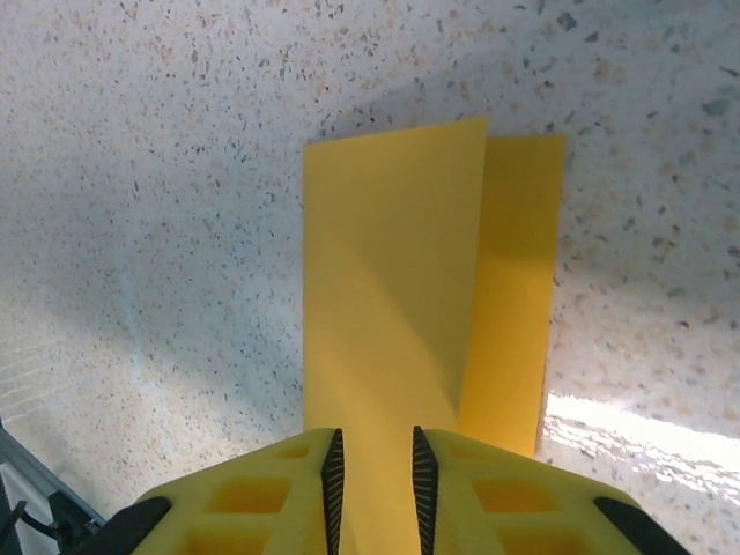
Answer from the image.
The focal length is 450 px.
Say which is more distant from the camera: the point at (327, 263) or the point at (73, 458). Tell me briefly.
The point at (73, 458) is further.
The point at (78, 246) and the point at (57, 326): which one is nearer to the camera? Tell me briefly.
The point at (78, 246) is nearer the lens.
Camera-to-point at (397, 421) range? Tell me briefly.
Its depth is about 16.8 cm.
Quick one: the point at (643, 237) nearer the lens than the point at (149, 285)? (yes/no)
Yes.
